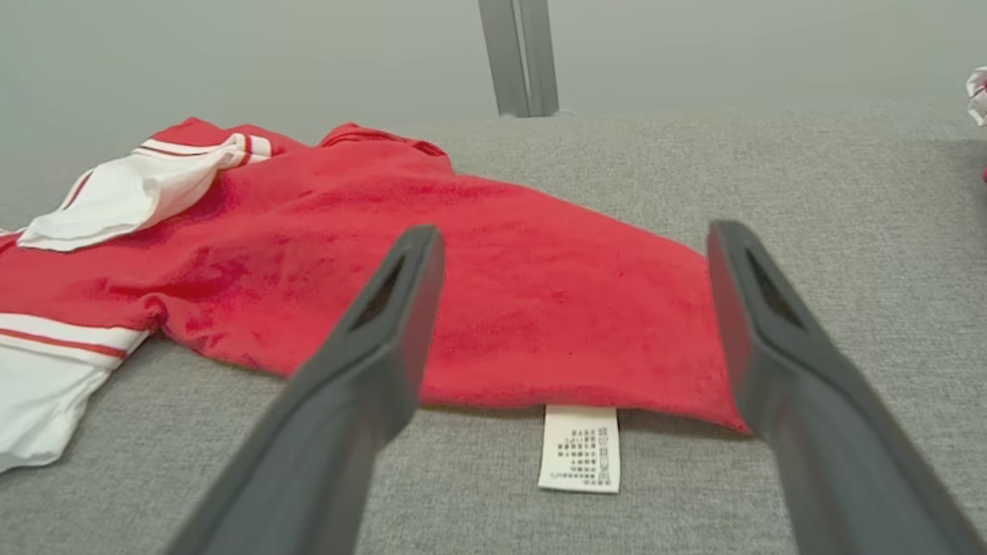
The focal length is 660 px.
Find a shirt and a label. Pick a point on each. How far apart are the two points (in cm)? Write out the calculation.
Shirt: pixel (498, 273), depth ≈ 26.3 cm
Label: pixel (579, 447), depth ≈ 22.0 cm
Offset across the image ≈ 6.1 cm
Depth offset = 26.3 − 22.0 = 4.3 cm
Straight-line distance = √(offset across the image² + depth offset²) = √(6.1² + 4.3²) = 7.5 cm
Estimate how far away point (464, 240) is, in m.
0.276
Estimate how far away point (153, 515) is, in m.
0.219
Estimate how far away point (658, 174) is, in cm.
37.2
